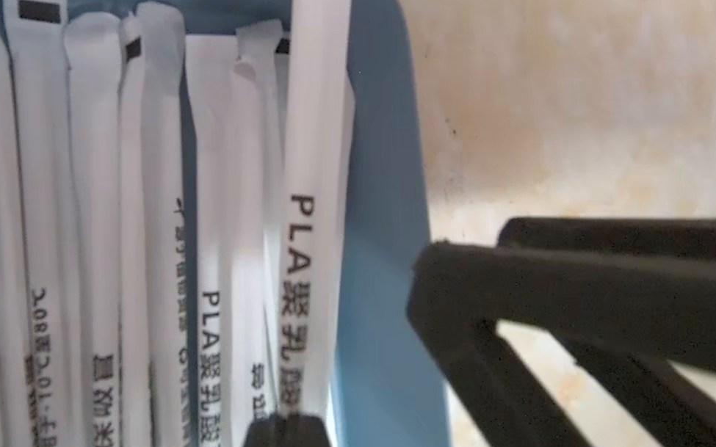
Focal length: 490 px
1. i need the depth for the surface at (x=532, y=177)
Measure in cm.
I'd say 23.0cm.
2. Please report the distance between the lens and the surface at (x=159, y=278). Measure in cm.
12.5cm or so.
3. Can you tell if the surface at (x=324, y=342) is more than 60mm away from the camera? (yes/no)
Yes
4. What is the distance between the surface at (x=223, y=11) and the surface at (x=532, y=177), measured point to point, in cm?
~15.1cm
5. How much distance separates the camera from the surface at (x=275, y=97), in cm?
14.5cm or so.
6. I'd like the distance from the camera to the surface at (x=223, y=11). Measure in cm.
That's 14.0cm.
